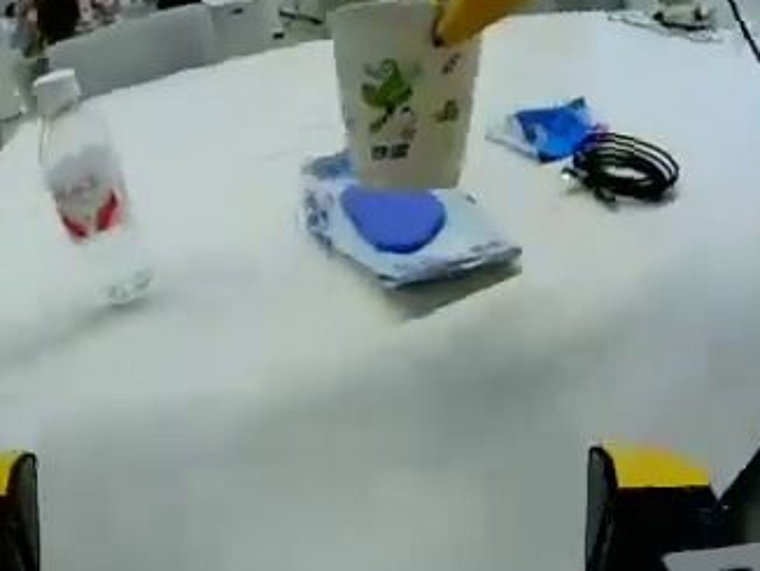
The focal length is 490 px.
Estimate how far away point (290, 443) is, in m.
0.239
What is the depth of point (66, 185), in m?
0.303
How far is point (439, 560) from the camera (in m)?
0.172
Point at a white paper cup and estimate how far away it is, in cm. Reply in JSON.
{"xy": [404, 87], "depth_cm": 19.8}
